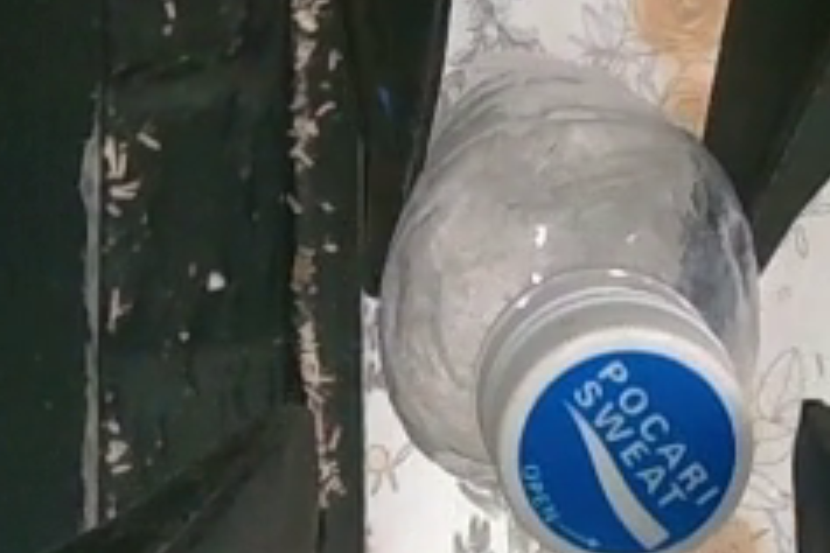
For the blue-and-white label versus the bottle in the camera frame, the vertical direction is down.
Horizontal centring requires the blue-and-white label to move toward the left.
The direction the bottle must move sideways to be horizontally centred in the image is left.
